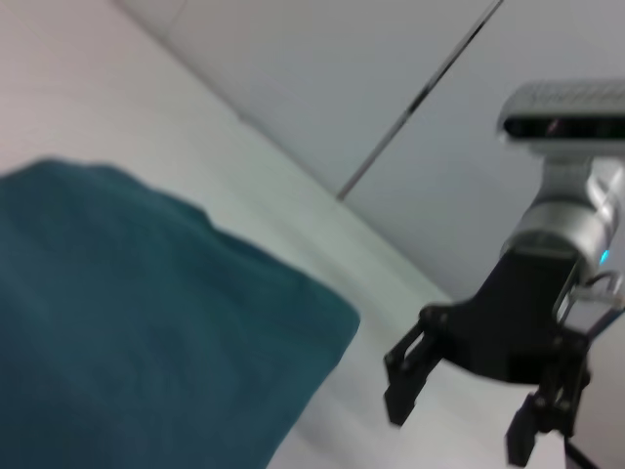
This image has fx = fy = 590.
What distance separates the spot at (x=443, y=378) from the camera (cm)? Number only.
57.1
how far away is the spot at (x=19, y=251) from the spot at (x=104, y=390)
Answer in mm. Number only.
100
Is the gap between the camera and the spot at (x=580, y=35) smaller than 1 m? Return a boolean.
True
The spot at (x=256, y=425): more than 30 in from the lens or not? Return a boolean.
False
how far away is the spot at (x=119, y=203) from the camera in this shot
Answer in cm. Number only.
44.3
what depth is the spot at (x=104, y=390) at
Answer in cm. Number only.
28.9
